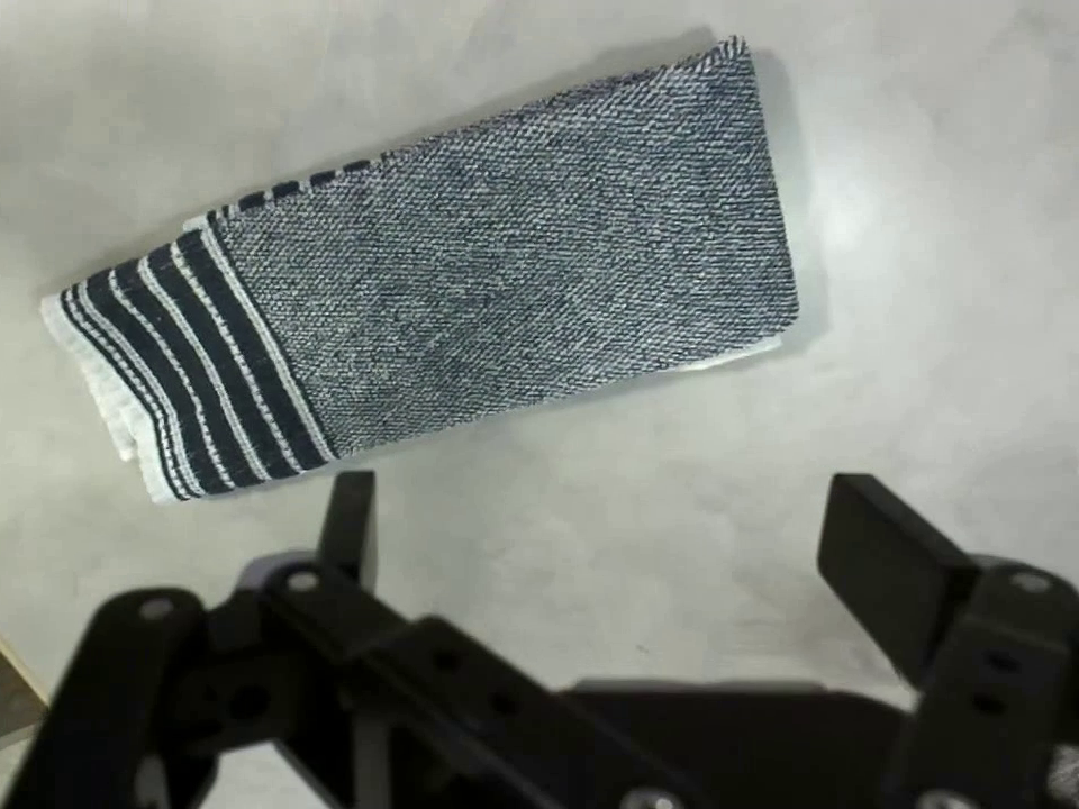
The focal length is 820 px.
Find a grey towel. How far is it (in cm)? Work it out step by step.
Pixel: (523, 262)
Endpoints: (94, 394), (773, 183)
Apparent size = sqrt((773 - 94)^2 + (394 - 183)^2) = 711 px
True size: about 39.4 cm
Depth = focal length * true size / apparent size = 820 * 39.4 / 711 = 45.4 cm
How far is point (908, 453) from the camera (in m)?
0.487
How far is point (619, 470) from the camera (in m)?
0.498
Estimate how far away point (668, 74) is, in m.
0.401
